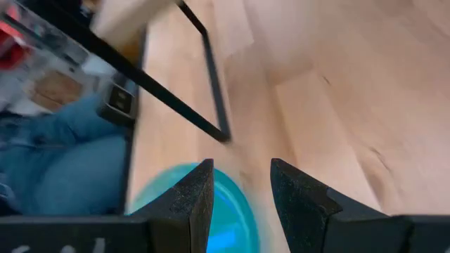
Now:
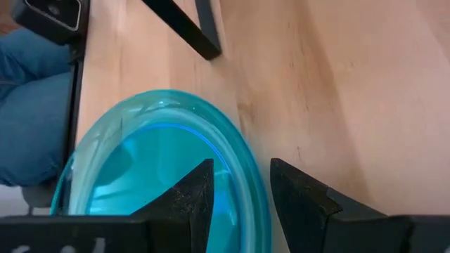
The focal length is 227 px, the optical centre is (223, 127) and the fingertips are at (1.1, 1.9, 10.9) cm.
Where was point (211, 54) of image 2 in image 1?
[224, 139]
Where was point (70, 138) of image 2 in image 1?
[124, 194]
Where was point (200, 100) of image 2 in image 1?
[217, 170]
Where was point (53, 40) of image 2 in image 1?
[116, 123]
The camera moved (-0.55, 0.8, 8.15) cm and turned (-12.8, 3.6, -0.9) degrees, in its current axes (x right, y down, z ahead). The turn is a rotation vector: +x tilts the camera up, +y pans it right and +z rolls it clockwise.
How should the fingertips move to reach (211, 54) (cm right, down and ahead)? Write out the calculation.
Match in image 1: (224, 139)
Lens distortion: small
Corrected for the turn = (224, 139) rotated by (12.8, -3.6, 0.9) degrees = (210, 88)
Disparity in y = 88 - 54 = 34 px
Pixels from centre = 88 - 127 = -39 px
Depth = (focal length * move down - pixels from centre * move ahead) / disparity = (227 * 0.8 - (-39) * 8.15) / 34 = (181.6 - (-317.85)) / 34 = 499.45 / 34 = 14.7 cm
Right of the camera = (x - centre x) * depth / focal length = (211 - 223) * 14.7 / 227 = -0.8 cm
Down from the camera = (y - centre y) * depth / focal length = (54 - 127) * 14.7 / 227 = -4.7 cm
Offset = (right, down, depth) - fingertips = (-0.8, -4.7, 14.7) - (1.1, 1.9, 10.9) = (-1.9, -6.6, 3.8) cm
Would closing now pinch that exact spot? no
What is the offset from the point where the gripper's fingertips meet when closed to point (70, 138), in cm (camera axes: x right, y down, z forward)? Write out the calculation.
Match in image 1: (124, 194)
Lens distortion: small
Corrected for the turn = (124, 194) rotated by (12.8, -3.6, 0.9) degrees = (110, 141)
Disparity in x = 110 - 70 = 40 px
Pixels from centre = 110 - 223 = -113 px
Depth = (focal length * move right - pixels from centre * move ahead) / disparity = (227 * (-0.55) - (-113) * 8.15) / 40 = (-124.85 - (-920.95)) / 40 = 796.1 / 40 = 19.9 cm
Right of the camera = (x - centre x) * depth / focal length = (70 - 223) * 19.9 / 227 = -13.4 cm
Down from the camera = (y - centre y) * depth / focal length = (138 - 127) * 19.9 / 227 = 1.0 cm
Offset = (right, down, depth) - fingertips = (-13.4, 1.0, 19.9) - (1.1, 1.9, 10.9) = (-14.5, -0.9, 9.0) cm
Would closing now pinch that exact spot? no
